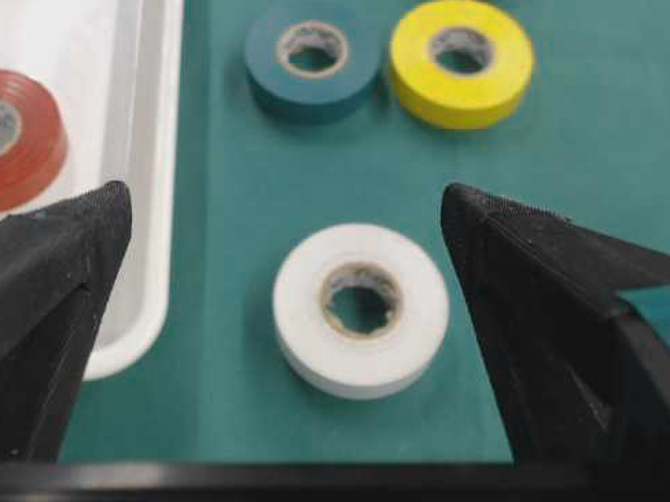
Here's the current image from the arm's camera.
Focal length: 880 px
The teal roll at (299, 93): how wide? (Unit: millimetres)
69
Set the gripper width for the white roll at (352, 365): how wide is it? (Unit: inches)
3.0
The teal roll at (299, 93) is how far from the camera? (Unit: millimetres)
451
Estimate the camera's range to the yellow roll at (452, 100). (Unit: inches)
17.7
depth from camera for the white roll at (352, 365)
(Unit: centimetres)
37.5
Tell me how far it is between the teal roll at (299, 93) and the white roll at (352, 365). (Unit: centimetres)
14.6
